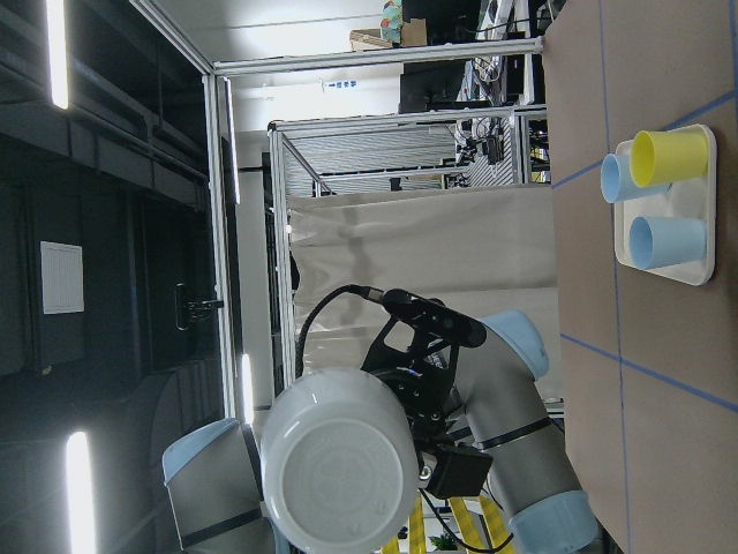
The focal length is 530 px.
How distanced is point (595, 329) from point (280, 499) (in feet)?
3.439

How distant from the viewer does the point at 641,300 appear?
94.0 cm

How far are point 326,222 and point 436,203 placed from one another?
1.385 feet

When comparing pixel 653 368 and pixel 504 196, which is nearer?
pixel 653 368

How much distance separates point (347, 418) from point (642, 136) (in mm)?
642

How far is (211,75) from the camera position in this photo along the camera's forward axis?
4.838 ft

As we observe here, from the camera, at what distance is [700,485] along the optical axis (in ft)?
2.550

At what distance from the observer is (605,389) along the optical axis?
1.133 meters

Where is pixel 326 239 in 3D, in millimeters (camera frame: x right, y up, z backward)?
(-167, 138, -2049)

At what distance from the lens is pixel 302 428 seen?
283 mm

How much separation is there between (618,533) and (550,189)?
121.5cm

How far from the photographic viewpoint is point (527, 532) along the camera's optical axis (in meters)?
0.500

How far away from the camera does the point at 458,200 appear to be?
198.7 cm

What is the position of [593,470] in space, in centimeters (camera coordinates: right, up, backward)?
(51.7, -45.2, -123.5)

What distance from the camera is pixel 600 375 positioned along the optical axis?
1.159 metres

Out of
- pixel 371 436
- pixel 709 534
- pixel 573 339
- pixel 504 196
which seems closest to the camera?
pixel 371 436

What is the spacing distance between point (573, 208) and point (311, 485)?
114.5 centimetres

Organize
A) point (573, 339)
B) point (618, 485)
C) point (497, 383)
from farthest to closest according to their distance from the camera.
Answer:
point (573, 339) > point (618, 485) > point (497, 383)

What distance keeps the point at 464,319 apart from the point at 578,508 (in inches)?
8.64

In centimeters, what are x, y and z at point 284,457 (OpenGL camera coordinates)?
(-4.5, -9.6, -28.0)

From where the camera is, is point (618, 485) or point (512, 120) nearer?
point (618, 485)

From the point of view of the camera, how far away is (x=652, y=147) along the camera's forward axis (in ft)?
2.381

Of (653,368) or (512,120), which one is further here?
(512,120)
